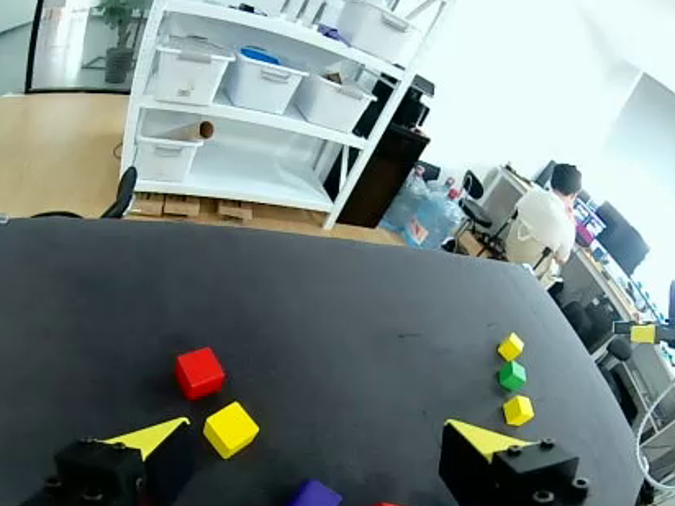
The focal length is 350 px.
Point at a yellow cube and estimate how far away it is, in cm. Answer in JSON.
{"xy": [231, 429], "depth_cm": 23.9}
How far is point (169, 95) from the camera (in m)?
1.073
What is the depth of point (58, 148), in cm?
152.9
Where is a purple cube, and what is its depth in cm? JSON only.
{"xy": [317, 503], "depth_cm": 22.3}
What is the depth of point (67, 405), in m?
0.214
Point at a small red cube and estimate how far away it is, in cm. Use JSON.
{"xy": [199, 374], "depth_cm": 25.9}
